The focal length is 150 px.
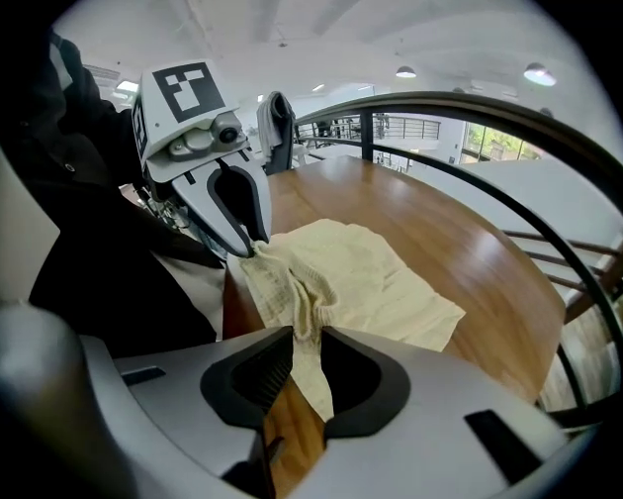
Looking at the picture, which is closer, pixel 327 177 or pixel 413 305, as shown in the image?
pixel 413 305

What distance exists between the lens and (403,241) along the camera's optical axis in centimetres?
24.5

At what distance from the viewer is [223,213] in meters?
0.123

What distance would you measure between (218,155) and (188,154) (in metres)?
0.030

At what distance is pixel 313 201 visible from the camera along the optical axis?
0.409m

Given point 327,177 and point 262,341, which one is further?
point 327,177

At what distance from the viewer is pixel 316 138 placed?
119.3 centimetres

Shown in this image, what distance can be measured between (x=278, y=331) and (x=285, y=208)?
365 millimetres

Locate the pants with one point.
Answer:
(359, 273)

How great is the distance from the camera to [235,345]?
0.224 feet

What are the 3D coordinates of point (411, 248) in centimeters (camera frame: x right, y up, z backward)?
(17.3, 0.3, -23.1)

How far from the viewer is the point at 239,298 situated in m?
0.220

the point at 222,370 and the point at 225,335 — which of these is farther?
the point at 225,335

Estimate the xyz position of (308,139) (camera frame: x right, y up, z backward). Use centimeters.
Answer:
(-3.2, 119.5, -140.8)

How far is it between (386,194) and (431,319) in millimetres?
338

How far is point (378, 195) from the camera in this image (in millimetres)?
376

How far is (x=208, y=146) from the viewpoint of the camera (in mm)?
102

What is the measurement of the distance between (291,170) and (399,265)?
2.239 feet
